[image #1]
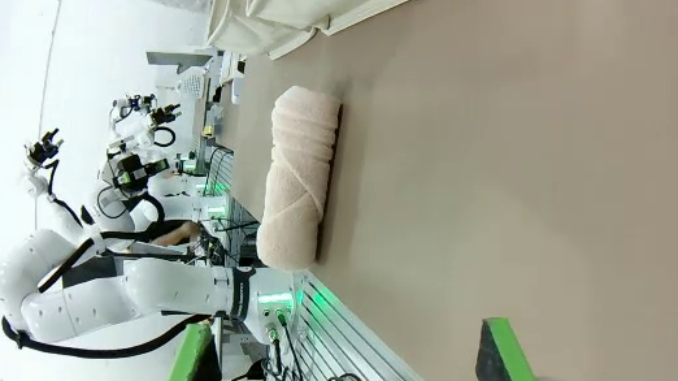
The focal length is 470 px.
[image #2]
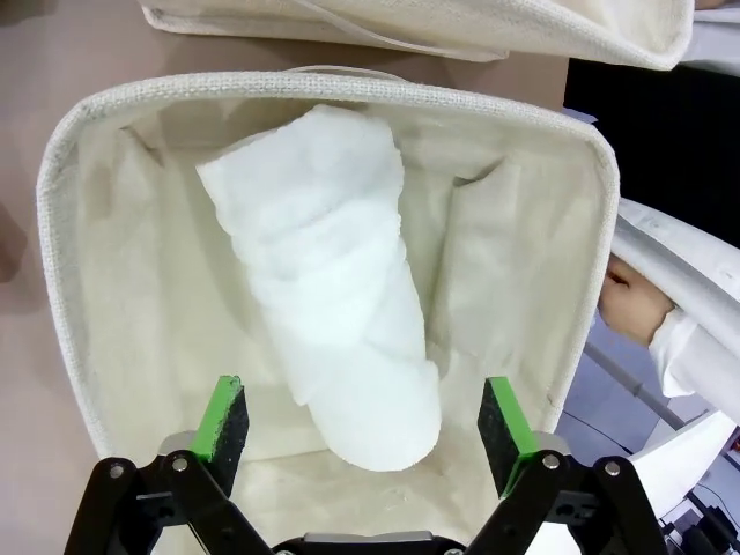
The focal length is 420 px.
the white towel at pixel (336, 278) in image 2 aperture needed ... 72 millimetres
